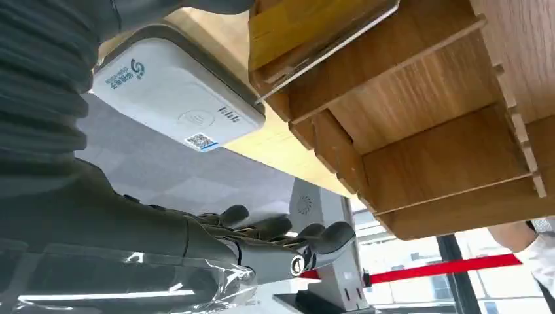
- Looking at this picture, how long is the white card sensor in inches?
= 4.9
